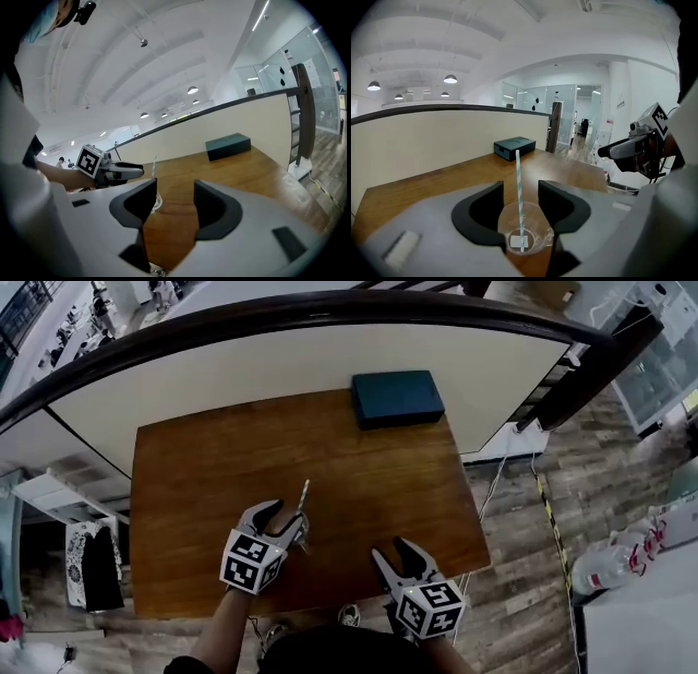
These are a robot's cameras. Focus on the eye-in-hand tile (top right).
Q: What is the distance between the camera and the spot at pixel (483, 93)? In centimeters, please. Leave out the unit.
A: 326.5
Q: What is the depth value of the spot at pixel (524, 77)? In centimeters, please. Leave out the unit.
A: 397.7
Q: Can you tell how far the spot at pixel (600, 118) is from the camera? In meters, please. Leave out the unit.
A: 2.381
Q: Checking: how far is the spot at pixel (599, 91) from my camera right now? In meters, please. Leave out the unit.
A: 2.414
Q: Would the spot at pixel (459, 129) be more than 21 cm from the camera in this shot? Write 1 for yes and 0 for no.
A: 1
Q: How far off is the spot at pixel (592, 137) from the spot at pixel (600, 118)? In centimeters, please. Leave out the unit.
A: 77.0
